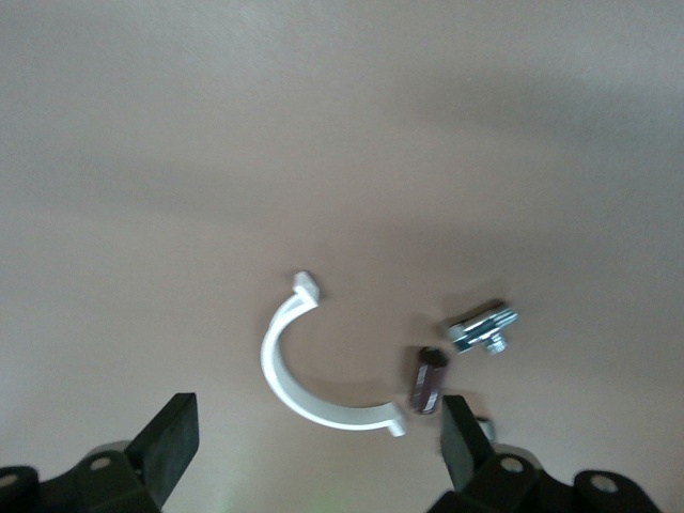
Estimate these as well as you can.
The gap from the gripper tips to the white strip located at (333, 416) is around 283 millimeters.
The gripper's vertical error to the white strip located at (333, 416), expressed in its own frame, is 122 millimeters down.
